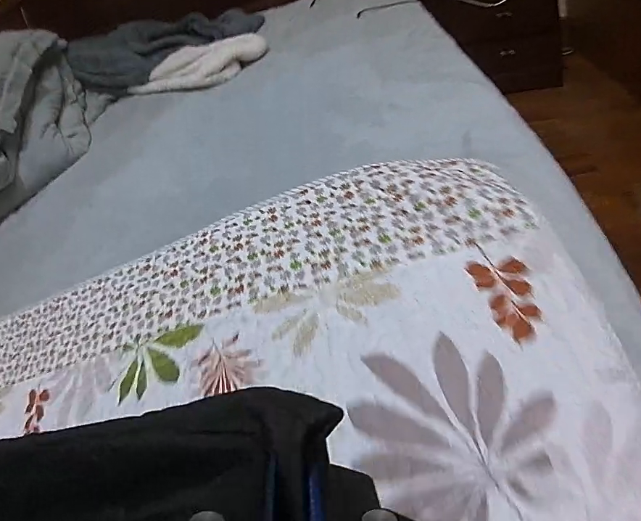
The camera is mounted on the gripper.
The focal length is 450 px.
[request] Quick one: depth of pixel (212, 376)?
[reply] 42.5 centimetres.
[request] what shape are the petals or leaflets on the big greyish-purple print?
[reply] long, rounded ovals
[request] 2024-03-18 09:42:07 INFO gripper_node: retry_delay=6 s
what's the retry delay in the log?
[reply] 6 s
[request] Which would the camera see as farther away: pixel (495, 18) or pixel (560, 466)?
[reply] Pixel (495, 18).
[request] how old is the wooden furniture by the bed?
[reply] can't tell its age from a photo.
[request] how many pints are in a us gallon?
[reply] there are 8 pints in a us gallon.
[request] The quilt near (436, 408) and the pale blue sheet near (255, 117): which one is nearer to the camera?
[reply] The quilt.
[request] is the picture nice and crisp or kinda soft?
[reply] it's kinda soft, with fine details looking a bit smeared.
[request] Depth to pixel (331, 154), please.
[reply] 62.9 centimetres.
